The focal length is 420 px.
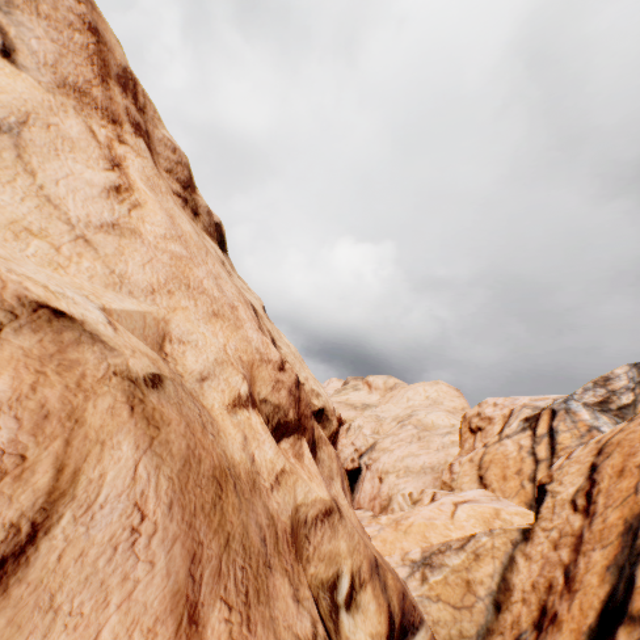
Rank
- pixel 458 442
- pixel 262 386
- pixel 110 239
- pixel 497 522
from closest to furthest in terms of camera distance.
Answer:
pixel 110 239 → pixel 262 386 → pixel 497 522 → pixel 458 442

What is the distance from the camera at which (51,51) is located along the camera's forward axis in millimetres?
5924

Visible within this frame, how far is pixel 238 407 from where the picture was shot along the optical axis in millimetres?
4749

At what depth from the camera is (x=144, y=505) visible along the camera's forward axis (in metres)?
2.50

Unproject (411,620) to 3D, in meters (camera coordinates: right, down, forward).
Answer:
(1.45, 4.87, 6.47)

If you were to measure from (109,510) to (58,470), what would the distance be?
390 millimetres

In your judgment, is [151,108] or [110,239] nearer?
[110,239]

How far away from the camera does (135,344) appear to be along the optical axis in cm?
372

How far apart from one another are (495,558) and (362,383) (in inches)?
2090

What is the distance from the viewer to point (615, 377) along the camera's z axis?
25.0m

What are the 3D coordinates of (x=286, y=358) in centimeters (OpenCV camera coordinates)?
(-80, 92, 945)

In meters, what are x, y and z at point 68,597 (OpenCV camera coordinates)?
(-1.37, 1.51, 2.05)

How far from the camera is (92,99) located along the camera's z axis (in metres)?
6.33

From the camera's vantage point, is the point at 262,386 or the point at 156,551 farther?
the point at 262,386

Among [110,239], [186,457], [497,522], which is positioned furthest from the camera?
[497,522]

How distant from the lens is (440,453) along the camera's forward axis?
33457mm

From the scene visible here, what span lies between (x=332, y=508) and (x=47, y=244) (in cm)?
447

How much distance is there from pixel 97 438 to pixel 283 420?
3675mm

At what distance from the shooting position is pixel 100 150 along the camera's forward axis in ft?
18.7

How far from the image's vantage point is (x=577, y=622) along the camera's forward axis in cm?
1037

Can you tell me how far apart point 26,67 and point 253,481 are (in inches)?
226

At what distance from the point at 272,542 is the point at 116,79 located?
818 cm

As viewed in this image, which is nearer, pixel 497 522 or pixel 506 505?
pixel 497 522
